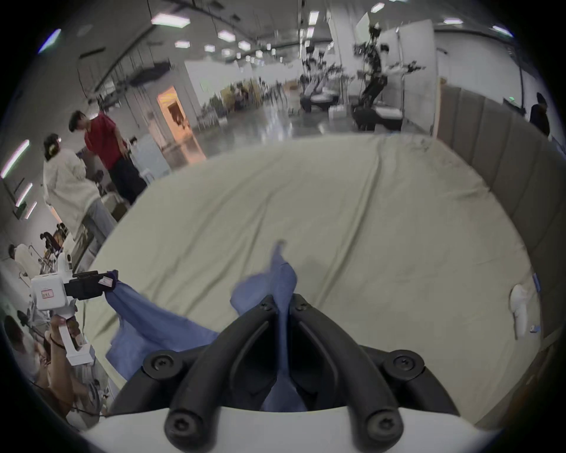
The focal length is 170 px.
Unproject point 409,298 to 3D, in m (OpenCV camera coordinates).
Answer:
(0.227, 0.127, 0.227)

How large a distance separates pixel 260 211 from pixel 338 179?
260mm

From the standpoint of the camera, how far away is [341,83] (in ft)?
8.781

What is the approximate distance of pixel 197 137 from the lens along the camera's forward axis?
4.474 meters

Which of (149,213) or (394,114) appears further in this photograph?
(394,114)

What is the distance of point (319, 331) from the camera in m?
0.068

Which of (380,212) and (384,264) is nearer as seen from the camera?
(384,264)

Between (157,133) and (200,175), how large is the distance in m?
7.694

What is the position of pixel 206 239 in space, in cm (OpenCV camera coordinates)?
(-21.3, 3.5, 43.9)

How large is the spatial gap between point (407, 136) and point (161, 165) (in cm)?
323.6

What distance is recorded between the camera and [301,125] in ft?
8.384

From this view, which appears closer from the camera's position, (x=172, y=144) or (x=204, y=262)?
(x=204, y=262)

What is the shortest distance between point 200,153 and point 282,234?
3.459 meters

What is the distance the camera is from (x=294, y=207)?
447 millimetres

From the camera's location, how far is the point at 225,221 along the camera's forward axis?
47.2cm

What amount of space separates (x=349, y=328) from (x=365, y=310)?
41mm

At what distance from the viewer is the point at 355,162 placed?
54.1 centimetres

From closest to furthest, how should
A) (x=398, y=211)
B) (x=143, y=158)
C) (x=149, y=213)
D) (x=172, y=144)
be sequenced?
(x=398, y=211), (x=149, y=213), (x=143, y=158), (x=172, y=144)

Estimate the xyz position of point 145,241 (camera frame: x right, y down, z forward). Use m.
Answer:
(-0.536, 0.059, 0.512)

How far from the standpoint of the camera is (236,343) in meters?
0.062

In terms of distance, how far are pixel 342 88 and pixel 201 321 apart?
14.348 ft

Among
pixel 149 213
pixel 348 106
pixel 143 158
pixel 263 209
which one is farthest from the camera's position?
pixel 348 106

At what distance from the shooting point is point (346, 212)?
393 mm
